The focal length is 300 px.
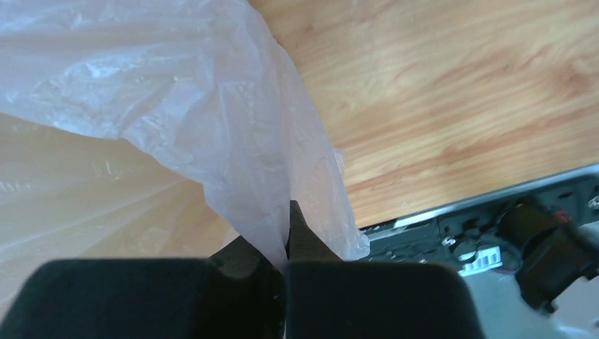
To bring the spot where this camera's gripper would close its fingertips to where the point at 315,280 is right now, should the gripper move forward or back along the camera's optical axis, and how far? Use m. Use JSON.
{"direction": "back", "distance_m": 0.117}

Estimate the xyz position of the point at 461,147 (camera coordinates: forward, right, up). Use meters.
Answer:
(0.363, 0.198, 0.024)

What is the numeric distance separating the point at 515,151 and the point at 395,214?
16.0 centimetres

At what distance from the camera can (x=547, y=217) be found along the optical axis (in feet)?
1.145

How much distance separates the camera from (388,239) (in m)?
0.425

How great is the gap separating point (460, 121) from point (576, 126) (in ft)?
0.435

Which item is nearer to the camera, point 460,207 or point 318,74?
point 318,74

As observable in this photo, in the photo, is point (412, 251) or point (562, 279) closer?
point (562, 279)

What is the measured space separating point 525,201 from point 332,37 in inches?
12.35

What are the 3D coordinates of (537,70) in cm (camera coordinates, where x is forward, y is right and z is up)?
(32.3, 25.8, 10.5)

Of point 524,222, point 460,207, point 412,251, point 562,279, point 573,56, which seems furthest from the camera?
point 412,251

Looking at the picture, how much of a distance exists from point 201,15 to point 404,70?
21.6 cm

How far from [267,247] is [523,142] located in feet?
1.284

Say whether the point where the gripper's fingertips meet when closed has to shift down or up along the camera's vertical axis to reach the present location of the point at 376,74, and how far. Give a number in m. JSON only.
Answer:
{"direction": "up", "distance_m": 0.121}

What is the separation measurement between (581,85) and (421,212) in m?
0.221

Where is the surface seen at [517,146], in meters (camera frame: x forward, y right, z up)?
(0.360, 0.264, 0.025)

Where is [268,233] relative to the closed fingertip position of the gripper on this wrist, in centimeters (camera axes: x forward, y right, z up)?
(-5.0, -0.3, -0.2)

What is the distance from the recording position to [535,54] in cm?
31.6

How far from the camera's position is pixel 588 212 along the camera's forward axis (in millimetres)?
386

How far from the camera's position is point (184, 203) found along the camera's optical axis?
402 mm

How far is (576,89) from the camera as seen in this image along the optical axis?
330mm

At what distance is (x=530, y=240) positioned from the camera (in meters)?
0.336

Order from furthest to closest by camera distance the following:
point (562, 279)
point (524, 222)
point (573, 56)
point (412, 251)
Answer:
point (412, 251)
point (524, 222)
point (573, 56)
point (562, 279)

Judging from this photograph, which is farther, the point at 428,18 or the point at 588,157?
the point at 588,157

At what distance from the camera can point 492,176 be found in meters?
0.378

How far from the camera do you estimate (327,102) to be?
0.345 meters

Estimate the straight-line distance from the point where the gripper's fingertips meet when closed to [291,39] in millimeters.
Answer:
229
